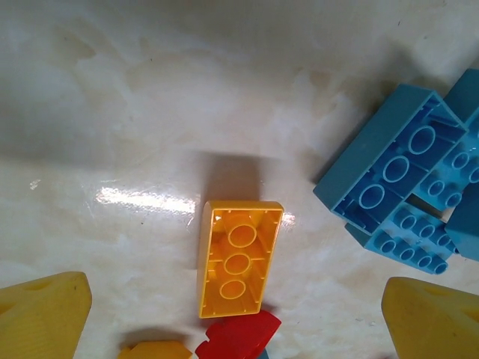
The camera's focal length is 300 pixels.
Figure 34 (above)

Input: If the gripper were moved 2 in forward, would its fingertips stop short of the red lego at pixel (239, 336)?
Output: No.
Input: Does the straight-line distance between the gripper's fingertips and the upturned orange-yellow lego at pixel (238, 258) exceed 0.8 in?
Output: Yes.
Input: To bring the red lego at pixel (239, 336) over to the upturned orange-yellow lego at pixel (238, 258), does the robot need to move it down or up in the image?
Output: Up.
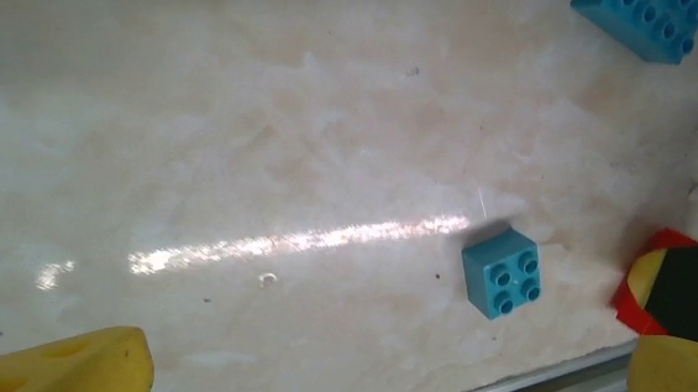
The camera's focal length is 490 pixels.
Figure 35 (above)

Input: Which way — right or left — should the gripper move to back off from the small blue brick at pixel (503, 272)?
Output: Left.
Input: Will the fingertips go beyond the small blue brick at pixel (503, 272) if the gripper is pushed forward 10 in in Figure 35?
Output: Yes.
